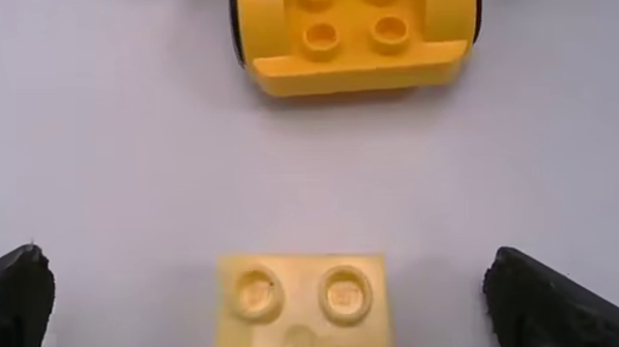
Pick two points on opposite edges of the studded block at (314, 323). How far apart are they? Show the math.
True span ≈ 3.1 cm
Edge pixels: (218, 323), (392, 323)
Span in pixels = 392 - 218 = 174 px
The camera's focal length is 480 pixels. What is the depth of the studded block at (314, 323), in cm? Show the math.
Distance = focal length * true span / span in pixels = 480 * 3.1 / 174 = 8.6 cm
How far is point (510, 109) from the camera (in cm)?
12.3
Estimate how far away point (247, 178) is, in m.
0.123
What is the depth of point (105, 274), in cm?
11.5
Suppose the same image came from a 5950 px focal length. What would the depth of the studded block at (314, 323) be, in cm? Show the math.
Distance = focal length * true span / span in pixels = 5950 * 3.1 / 174 = 106.0 cm
